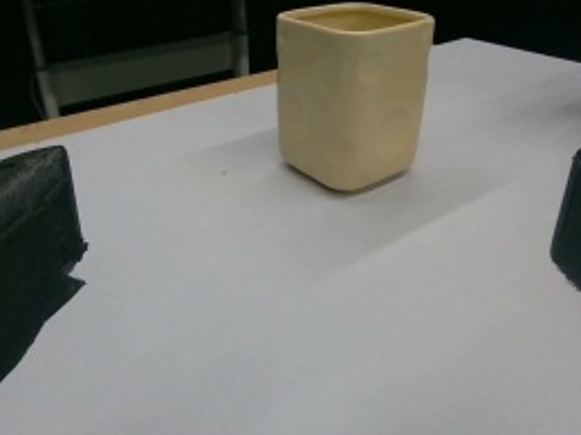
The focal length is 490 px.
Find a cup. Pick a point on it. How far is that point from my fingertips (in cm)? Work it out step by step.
Where the fingertips would meet: pixel (326, 192), depth ≈ 11.2 cm
Cup: pixel (353, 45), depth ≈ 27.8 cm
Forward = object depth - fingertip depth = 27.8 - 11.2 = 16.6 cm
Right of the fingertips ≈ 3.0 cm
Down from the fingertips ≈ -8.1 cm
Distance = sqrt(forward^2 + right^2 + down^2) = sqrt(16.6^2 + 3.0^2 + (-8.1)^2) = 18.7 cm
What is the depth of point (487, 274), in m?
0.26
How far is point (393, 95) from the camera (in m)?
0.31
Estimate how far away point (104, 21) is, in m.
1.92
